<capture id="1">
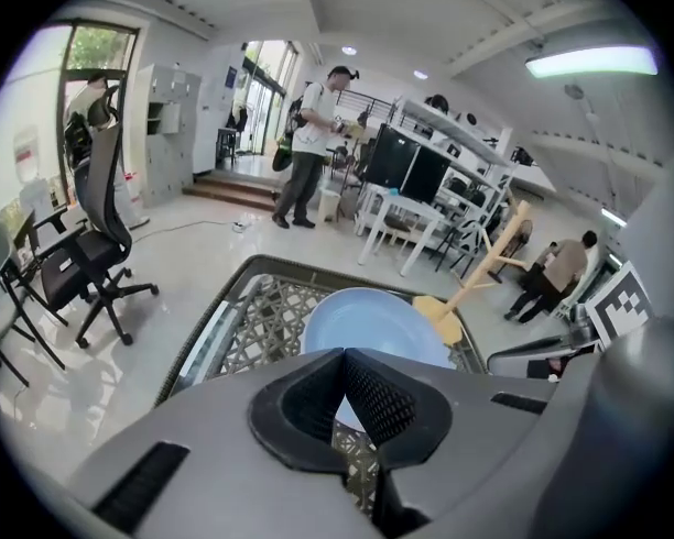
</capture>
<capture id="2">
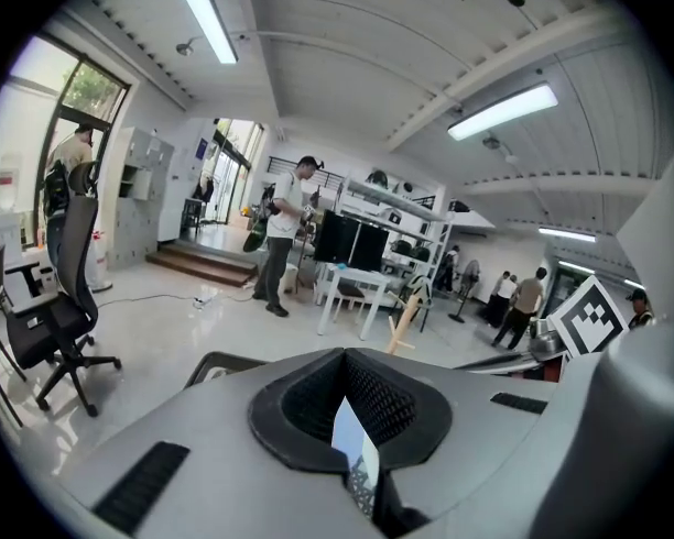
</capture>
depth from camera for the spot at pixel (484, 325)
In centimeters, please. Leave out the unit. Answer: 328
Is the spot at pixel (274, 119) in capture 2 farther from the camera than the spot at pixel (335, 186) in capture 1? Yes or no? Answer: No.
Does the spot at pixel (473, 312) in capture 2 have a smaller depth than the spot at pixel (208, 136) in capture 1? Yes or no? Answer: No.
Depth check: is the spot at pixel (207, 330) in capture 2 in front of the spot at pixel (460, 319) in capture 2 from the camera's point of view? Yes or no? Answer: Yes.
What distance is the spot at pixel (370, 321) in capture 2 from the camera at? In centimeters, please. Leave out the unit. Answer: 176
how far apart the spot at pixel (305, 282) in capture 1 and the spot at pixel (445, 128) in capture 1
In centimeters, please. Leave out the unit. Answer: 273
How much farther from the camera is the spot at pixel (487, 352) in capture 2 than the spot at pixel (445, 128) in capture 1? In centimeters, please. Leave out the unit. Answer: 43
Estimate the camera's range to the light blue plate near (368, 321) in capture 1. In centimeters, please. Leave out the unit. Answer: 32
